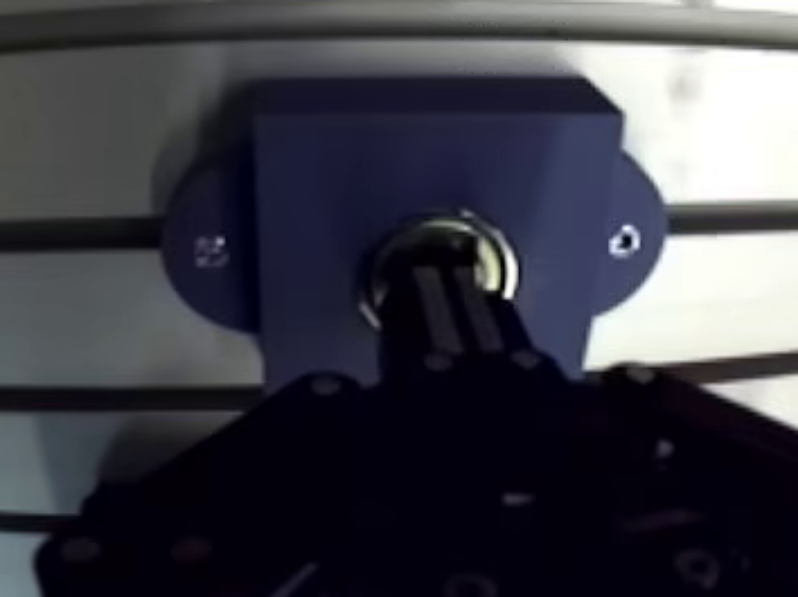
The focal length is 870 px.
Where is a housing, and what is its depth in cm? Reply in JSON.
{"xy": [330, 192], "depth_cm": 17.2}
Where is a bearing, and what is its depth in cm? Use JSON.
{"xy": [492, 244], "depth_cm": 17.6}
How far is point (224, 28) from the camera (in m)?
0.185
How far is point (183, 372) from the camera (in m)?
0.220
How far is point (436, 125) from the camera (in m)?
0.167
